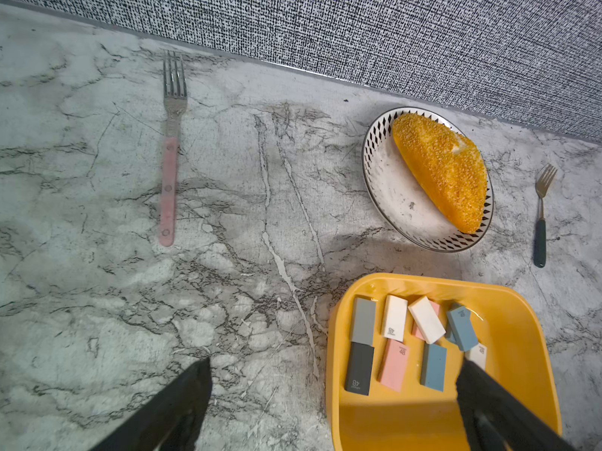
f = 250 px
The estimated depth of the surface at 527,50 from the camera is 0.359 meters.
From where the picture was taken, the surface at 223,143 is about 0.312 meters away.
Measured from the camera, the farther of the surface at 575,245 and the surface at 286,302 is the surface at 575,245.
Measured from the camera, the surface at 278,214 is 0.297 meters away.
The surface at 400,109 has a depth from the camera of 0.337 meters.
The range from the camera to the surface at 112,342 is 0.235 meters.
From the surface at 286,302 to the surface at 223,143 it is 0.188 meters.
